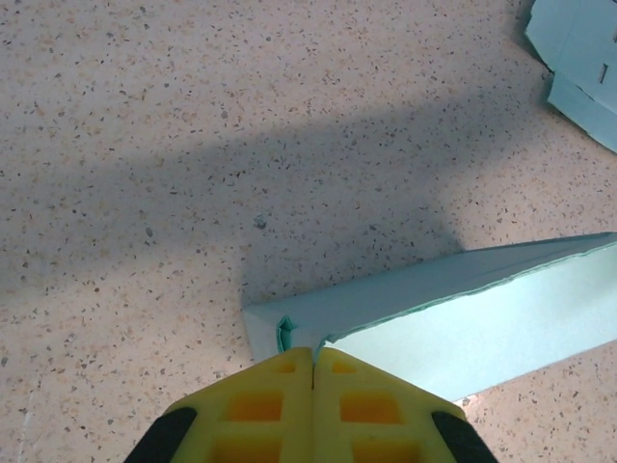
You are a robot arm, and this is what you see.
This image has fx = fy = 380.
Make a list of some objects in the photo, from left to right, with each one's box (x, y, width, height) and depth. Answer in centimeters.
- light blue cardboard piece: [243, 233, 374, 167]; 12.6 cm
- light blue cardboard piece: [526, 0, 91, 152]; 30.7 cm

